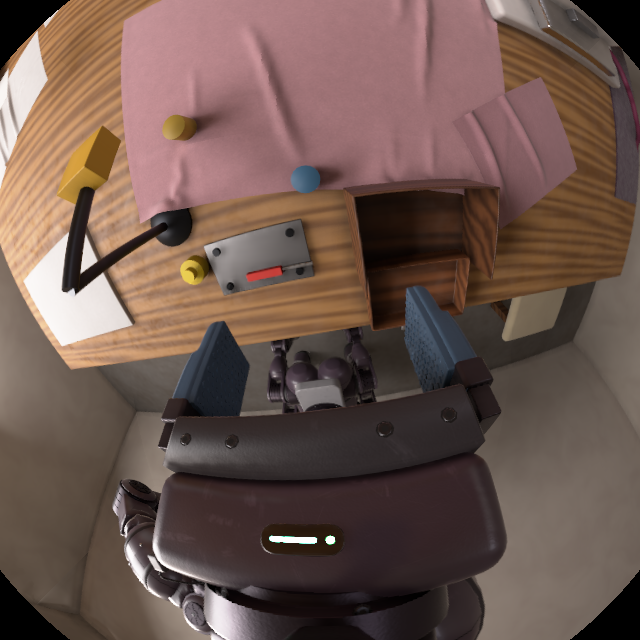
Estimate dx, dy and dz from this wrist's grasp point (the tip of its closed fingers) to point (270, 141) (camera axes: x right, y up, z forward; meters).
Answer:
(-0.090, 0.334, 0.229)

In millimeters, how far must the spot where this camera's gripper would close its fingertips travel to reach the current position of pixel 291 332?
496

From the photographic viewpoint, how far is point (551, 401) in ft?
4.46

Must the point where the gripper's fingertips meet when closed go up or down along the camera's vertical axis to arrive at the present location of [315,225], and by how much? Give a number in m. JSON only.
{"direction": "up", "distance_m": 0.194}

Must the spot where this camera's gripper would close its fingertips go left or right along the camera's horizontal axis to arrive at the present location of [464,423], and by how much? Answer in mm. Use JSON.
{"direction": "right", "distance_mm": 38}

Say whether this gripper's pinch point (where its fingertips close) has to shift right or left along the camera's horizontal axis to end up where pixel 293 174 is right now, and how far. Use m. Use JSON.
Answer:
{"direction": "left", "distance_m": 0.044}

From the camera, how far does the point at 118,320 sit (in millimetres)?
571

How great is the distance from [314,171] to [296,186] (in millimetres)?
40

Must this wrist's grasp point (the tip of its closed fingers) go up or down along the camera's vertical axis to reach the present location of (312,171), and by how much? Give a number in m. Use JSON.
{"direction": "up", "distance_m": 0.253}

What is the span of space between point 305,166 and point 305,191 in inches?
1.75

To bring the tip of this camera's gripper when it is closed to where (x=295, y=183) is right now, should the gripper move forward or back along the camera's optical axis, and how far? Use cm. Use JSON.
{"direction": "forward", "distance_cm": 23.5}

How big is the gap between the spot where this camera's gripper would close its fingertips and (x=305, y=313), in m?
0.46

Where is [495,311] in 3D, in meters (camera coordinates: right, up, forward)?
(1.198, 0.058, 1.374)

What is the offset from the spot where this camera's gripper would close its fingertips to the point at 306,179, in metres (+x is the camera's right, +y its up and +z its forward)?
(-0.022, 0.240, 0.230)

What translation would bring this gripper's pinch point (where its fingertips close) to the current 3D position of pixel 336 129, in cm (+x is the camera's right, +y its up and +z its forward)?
(3.1, 35.2, 21.8)

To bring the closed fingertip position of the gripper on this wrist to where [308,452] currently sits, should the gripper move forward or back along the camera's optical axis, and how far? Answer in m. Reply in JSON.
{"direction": "back", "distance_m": 0.075}

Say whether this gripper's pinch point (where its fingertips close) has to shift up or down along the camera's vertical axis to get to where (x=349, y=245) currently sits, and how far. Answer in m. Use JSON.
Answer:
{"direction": "up", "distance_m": 0.161}

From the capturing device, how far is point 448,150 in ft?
1.18

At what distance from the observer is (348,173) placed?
0.40 m

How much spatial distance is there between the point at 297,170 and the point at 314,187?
4.2cm
